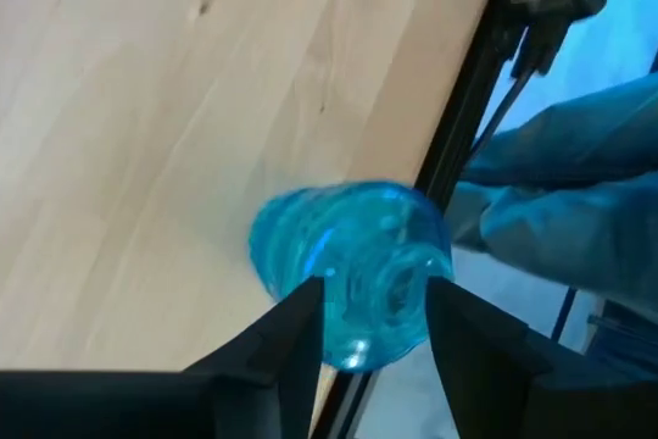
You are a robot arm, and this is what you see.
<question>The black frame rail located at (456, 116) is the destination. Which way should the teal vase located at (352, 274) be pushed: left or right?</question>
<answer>Right.</answer>
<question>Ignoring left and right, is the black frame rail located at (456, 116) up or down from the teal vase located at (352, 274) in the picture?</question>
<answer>Up.</answer>
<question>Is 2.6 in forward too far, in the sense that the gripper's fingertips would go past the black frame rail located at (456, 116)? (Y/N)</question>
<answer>N.</answer>
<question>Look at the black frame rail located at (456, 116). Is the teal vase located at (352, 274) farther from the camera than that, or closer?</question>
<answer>Closer.</answer>
